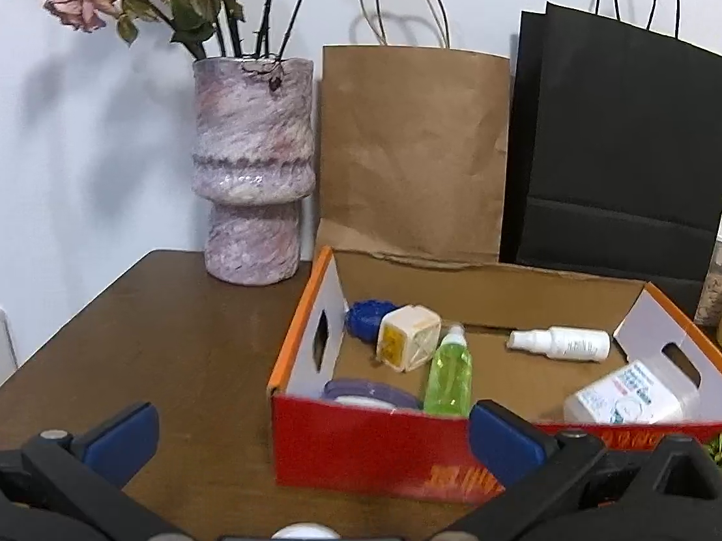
Left or right: which way does the pink vase travel to reach the brown paper bag at (x=413, y=122) in this shot?
Answer:
right
If the robot picked up the brown paper bag at (x=413, y=122) and set it down at the red cardboard box at (x=326, y=445), would the object move farther from the camera or closer to the camera?
Answer:
closer
Is the pink vase slimmer than 10 centimetres? (Y/N)
Answer:
N
Is the brown paper bag at (x=413, y=122) located up or down from the small green bottle, as seen in the picture?
Answer:
up
Compared to the small green bottle, is the red cardboard box at (x=326, y=445) more to the left or to the right in this photo?
Answer:
left
Using the pink vase as the origin, is the small green bottle up or down along the image's vertical axis?
Answer:
down
Destination is the red cardboard box at (x=326, y=445). Moving the pink vase there: closer to the camera or farther from the camera?
Answer:
closer
